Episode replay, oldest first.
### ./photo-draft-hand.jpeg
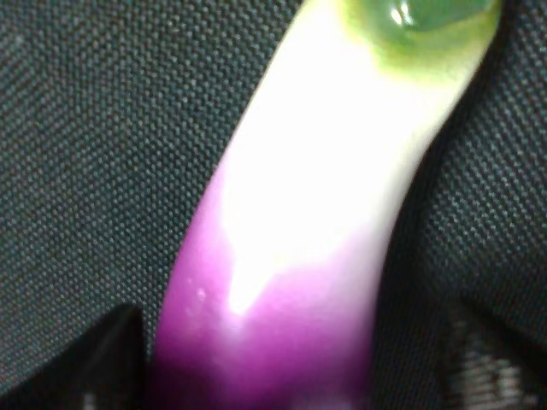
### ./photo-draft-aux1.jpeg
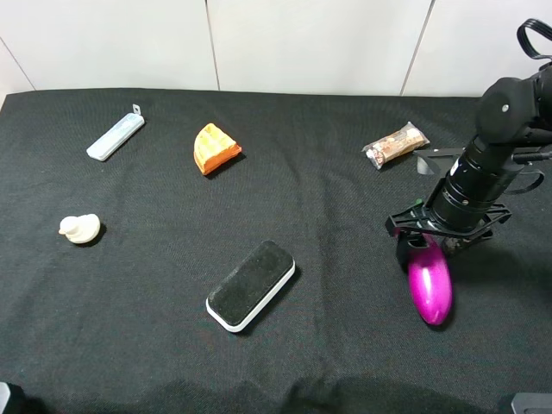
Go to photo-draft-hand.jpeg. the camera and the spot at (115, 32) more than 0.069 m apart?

yes

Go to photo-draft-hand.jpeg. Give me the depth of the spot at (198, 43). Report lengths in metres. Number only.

0.11

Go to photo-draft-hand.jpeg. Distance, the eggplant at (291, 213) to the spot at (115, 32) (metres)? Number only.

0.05

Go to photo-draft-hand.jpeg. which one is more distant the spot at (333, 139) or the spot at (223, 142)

spot at (223, 142)

